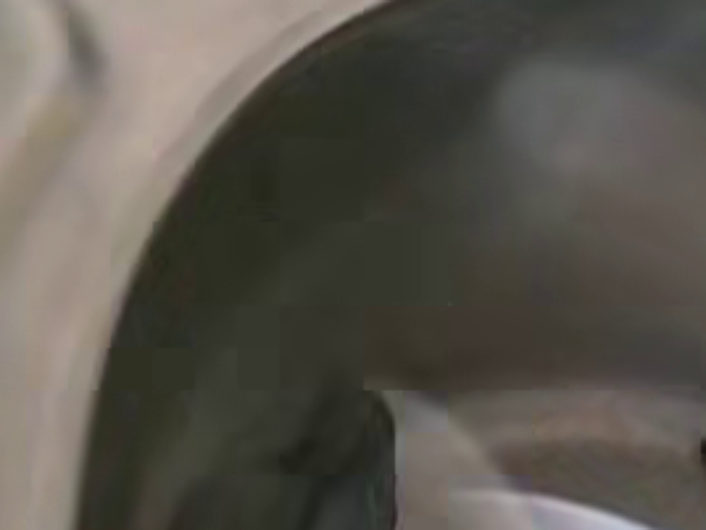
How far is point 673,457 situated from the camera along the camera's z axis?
33.4 cm

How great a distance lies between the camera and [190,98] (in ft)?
0.45

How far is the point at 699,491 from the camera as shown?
32.8 cm

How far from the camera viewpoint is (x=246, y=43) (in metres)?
0.15

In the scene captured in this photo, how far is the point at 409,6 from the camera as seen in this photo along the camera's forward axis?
195 mm

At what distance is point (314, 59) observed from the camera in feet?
0.54

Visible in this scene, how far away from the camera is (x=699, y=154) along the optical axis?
288mm

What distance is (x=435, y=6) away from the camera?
20.4cm

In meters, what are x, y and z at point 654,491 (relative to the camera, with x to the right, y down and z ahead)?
(0.095, 0.072, 0.326)

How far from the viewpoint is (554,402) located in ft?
1.08
